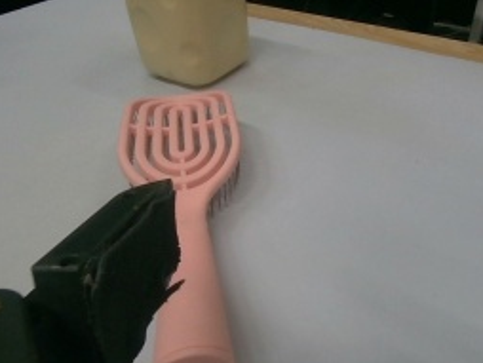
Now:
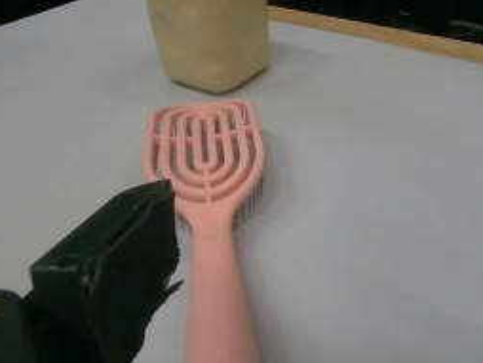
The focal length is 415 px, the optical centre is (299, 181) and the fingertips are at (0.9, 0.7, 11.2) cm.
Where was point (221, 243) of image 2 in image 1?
[195, 228]
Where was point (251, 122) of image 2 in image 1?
[228, 112]
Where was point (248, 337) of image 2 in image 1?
[219, 316]
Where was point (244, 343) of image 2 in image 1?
[215, 321]
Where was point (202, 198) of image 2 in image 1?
[178, 186]
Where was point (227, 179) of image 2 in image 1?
[202, 167]
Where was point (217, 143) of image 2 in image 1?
[194, 133]
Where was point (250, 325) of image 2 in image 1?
[222, 307]
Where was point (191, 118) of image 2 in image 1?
[168, 109]
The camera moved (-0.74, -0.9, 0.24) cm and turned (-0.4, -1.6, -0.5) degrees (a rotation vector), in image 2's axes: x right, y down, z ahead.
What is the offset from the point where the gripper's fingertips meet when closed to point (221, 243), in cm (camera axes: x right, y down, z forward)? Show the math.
In image 1: (195, 228)
Lens distortion: small
With the camera's turn undone = (195, 228) rotated by (0.4, 1.6, 0.5) degrees = (207, 224)
Shift in y = 224 - 243 = -19 px
Pixels from centre = 224 - 181 = 43 px
Depth = (focal length * move down - pixels from centre * move ahead) / shift = (415 * (-0.9) - 43 * 0.24) / (-19) = (-373.5 - 10.32) / (-19) = -383.82 / (-19) = 20.2 cm
Right of the camera = (x - centre x) * depth / focal length = (221 - 299) * 20.2 / 415 = -3.8 cm
Down from the camera = (y - centre y) * depth / focal length = (243 - 181) * 20.2 / 415 = 3.0 cm
From the fingertips = (right, down, depth) - fingertips = (-3.8, 3.0, 20.2) - (0.9, 0.7, 11.2) = (-4.7, 2.3, 9.0) cm
Would the fingertips close on that exact spot? no
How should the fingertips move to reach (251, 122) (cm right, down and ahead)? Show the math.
In image 1: (228, 112)
Lens distortion: small
With the camera's turn undone = (228, 112) rotated by (0.4, 1.6, 0.5) degrees = (240, 109)
Shift in y = 109 - 122 = -13 px
Pixels from centre = 109 - 181 = -72 px
Depth = (focal length * move down - pixels from centre * move ahead) / shift = (415 * (-0.9) - (-72) * 0.24) / (-13) = (-373.5 - (-17.28)) / (-13) = -356.22 / (-13) = 27.4 cm
Right of the camera = (x - centre x) * depth / focal length = (251 - 299) * 27.4 / 415 = -3.2 cm
Down from the camera = (y - centre y) * depth / focal length = (122 - 181) * 27.4 / 415 = -3.9 cm
From the fingertips = (right, down, depth) - fingertips = (-3.2, -3.9, 27.4) - (0.9, 0.7, 11.2) = (-4.1, -4.6, 16.2) cm
Would the fingertips close on that exact spot? no
